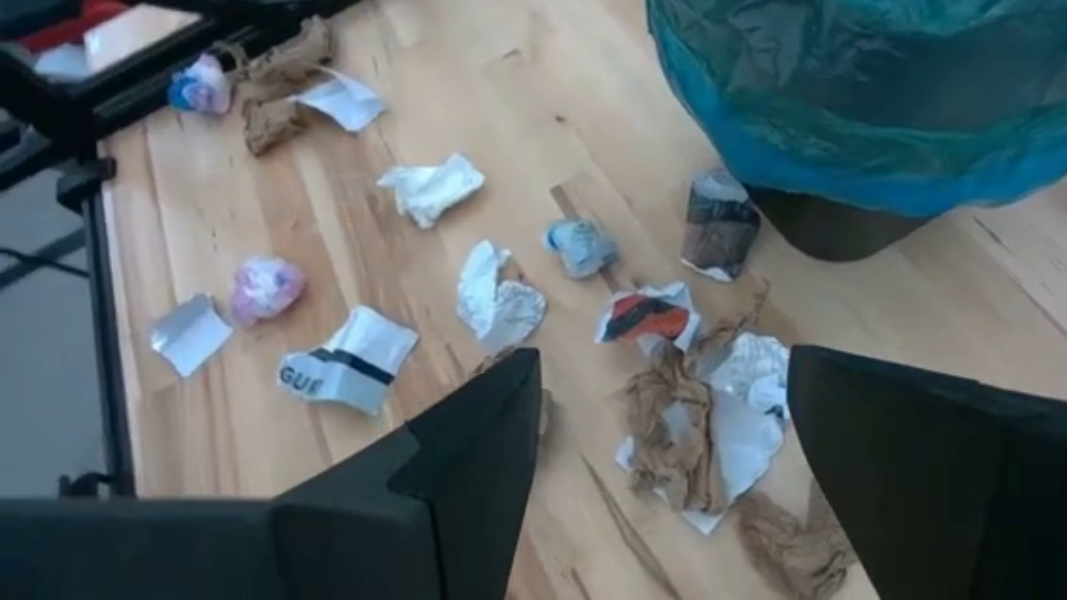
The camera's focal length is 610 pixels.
Question: If someone looks at this photo as it is, which side, right or left, should they search for the teal bag seen at 903,87?
Answer: right

Question: If the photo were flipped vertically, which side would the teal bag seen at 903,87 be on, left or right?
Answer: right

